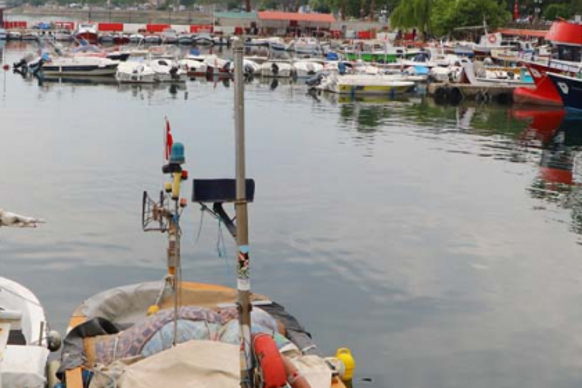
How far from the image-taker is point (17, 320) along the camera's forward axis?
15.5 m

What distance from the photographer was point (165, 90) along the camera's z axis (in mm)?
78220

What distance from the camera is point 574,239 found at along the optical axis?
31.8 metres

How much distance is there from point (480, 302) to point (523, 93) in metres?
54.4

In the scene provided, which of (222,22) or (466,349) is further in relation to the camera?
(466,349)

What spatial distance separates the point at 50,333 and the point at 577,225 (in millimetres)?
22264

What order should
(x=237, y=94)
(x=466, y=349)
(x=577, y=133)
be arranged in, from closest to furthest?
(x=237, y=94), (x=466, y=349), (x=577, y=133)

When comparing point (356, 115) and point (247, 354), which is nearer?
point (247, 354)

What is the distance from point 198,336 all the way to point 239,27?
5470 millimetres

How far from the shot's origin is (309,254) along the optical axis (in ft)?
91.1

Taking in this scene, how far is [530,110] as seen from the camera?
238 feet

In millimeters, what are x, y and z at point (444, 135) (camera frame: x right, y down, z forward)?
(8635, -3360, 57152)

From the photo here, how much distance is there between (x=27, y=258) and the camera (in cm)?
2537

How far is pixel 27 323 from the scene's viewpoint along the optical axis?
1621cm

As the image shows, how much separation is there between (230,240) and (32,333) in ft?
47.3

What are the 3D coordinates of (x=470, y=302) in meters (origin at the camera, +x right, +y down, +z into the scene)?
(4.24, 2.62, 23.97)

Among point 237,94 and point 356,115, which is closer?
point 237,94

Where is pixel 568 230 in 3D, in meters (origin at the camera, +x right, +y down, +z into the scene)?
(8.95, 1.21, 33.00)

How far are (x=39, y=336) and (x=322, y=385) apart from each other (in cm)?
514

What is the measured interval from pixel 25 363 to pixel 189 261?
473 inches

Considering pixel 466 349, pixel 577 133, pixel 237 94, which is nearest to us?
pixel 237 94

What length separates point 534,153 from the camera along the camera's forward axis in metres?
51.4

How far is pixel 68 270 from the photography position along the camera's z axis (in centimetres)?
2447
